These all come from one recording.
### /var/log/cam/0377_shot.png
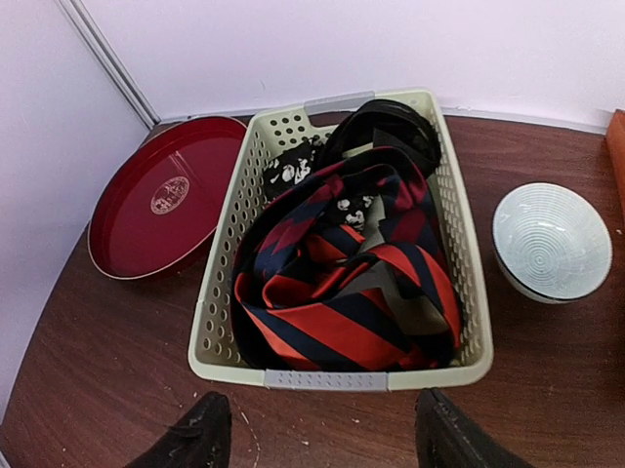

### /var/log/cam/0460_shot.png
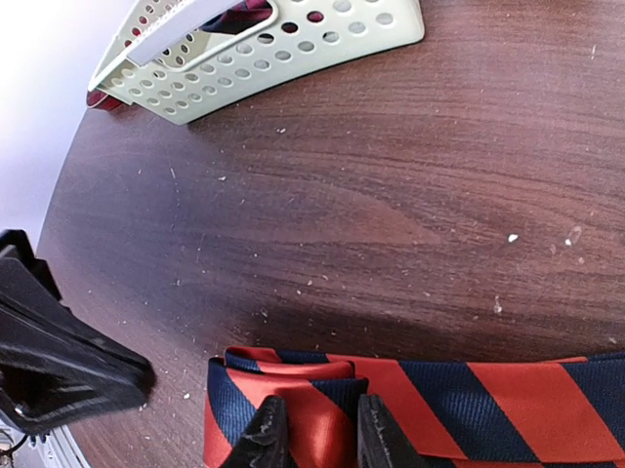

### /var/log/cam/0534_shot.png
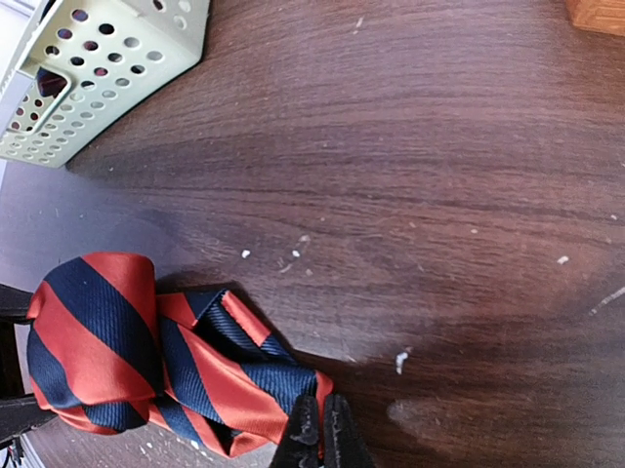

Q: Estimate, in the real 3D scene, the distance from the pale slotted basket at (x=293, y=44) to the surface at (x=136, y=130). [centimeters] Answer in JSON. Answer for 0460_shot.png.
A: {"value_cm": 22.6}
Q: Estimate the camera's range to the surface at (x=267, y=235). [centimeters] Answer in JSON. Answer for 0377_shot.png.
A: {"value_cm": 28.7}
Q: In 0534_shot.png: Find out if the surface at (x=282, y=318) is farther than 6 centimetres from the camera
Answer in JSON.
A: {"value": true}
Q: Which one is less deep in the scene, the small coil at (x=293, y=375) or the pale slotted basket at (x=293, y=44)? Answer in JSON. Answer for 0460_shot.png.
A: {"value": "small coil"}
